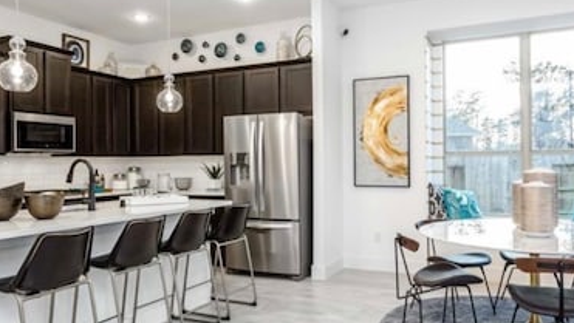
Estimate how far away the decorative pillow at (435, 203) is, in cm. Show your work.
Endpoints: (432, 183), (435, 220)
True size: about 37.1 cm
Apparent size = sqrt((435 - 432)^2 + (220 - 183)^2) = 37 px
Focal length: about 490 px
Depth = focal length * true size / apparent size = 490 * 37.1 / 37 = 491.3 cm
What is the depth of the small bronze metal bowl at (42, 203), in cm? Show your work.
Endpoints: (25, 204), (64, 204)
True size: about 22.0 cm
Apparent size = 64 - 25 = 39 px
Depth = focal length * true size / apparent size = 490 * 22.0 / 39 = 276.4 cm
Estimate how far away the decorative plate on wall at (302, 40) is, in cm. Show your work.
Endpoints: (303, 24), (303, 57)
True size: about 39.2 cm
Apparent size = 57 - 24 = 33 px
Depth = focal length * true size / apparent size = 490 * 39.2 / 33 = 582.1 cm
